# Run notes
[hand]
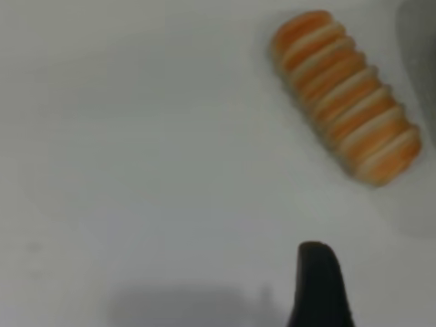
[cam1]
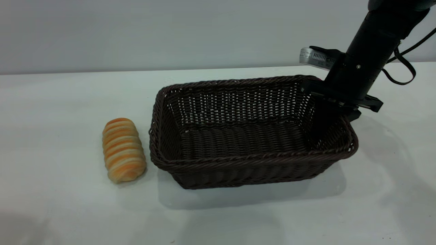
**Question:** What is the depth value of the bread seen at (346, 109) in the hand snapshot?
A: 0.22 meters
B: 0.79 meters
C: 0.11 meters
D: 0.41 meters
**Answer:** D

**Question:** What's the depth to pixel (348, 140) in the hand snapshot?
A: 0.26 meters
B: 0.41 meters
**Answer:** B

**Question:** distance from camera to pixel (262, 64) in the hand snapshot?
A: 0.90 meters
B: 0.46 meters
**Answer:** B

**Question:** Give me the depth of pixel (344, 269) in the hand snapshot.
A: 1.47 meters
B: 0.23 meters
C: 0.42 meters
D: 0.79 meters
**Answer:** C

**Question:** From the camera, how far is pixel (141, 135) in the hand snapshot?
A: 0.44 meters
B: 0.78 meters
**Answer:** A

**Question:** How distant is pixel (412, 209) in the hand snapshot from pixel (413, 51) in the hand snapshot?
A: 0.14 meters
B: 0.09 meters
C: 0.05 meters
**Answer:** A

